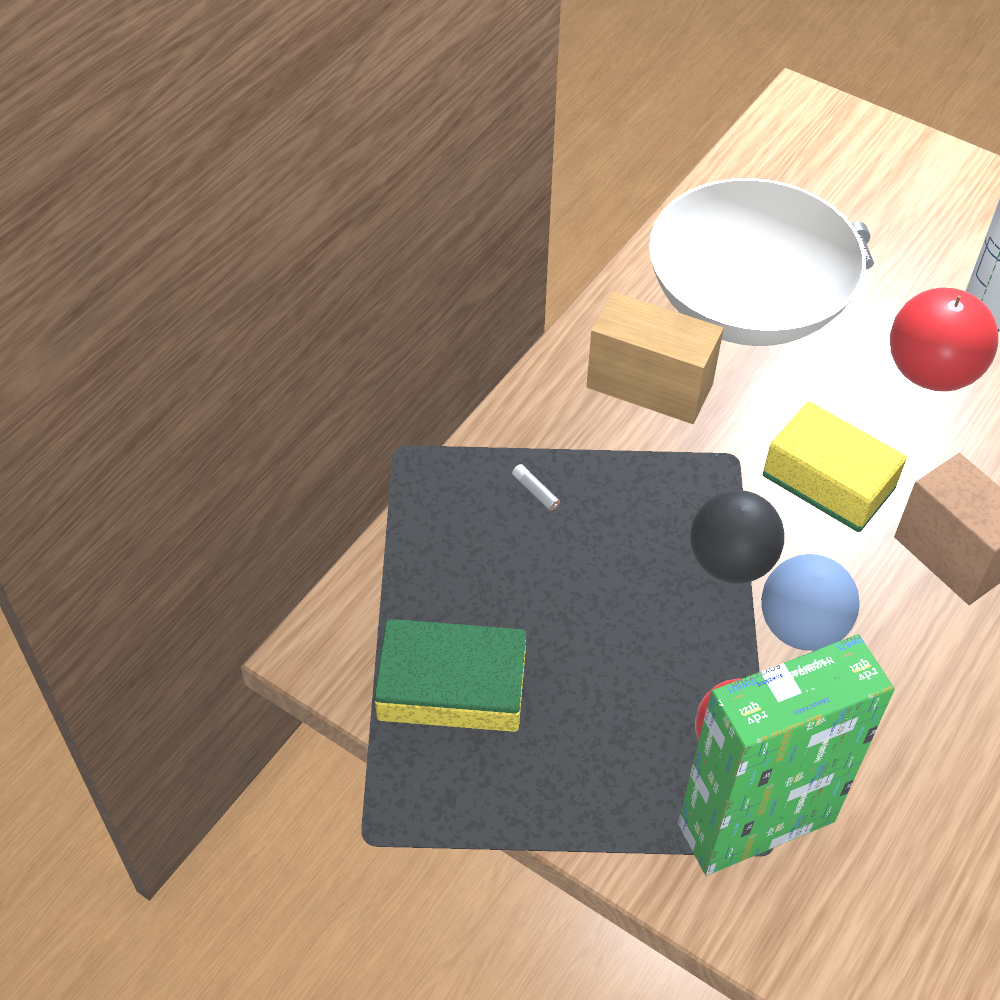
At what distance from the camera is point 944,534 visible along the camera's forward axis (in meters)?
1.059

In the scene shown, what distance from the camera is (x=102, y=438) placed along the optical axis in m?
1.236

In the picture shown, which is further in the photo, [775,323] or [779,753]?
[775,323]

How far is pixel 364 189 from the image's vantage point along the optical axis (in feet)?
4.609

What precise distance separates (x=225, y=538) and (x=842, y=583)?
69.9 centimetres

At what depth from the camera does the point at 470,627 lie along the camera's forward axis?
40.27 inches

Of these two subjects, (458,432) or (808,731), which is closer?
(808,731)

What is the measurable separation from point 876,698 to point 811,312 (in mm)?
481

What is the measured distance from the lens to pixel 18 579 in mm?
1229

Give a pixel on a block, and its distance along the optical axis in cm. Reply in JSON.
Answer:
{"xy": [653, 357], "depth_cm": 113.6}

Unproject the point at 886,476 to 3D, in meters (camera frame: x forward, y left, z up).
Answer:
(1.096, -0.283, 0.017)

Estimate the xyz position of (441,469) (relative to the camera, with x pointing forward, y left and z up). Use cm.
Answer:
(114.5, 4.5, 2.3)

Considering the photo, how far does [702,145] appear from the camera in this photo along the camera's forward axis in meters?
2.559

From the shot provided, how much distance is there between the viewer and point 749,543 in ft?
3.399

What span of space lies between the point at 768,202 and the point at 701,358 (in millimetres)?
212

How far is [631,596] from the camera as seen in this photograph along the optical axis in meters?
1.078

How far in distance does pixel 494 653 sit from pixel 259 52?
514mm

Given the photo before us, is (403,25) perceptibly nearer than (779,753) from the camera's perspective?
No
